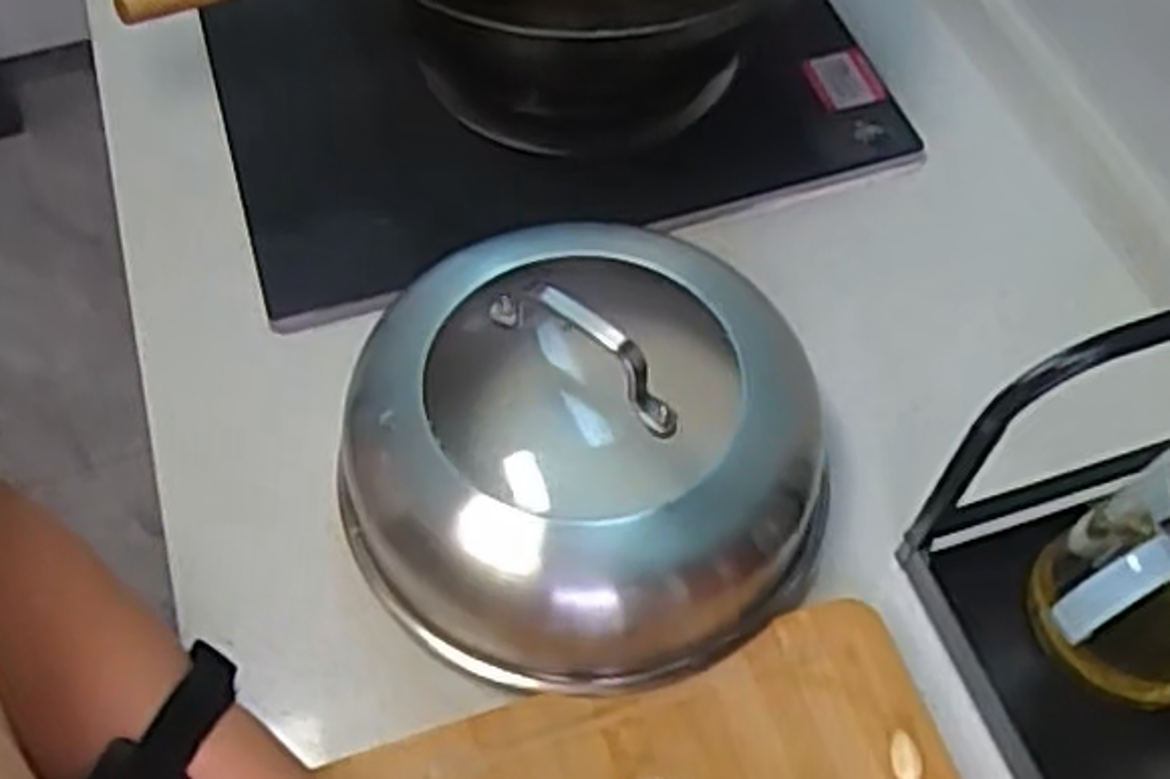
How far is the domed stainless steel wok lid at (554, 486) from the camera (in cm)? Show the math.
Edges: (336, 458), (827, 455)
Real span ≈ 24.4 cm
Span in pixels = √((827 − 336)² + (458 − 455)²) = 491 px
Focal length ≈ 1220 px
Distance = focal length × real span / span in pixels = 1220 × 24.4 / 491 = 60.6 cm
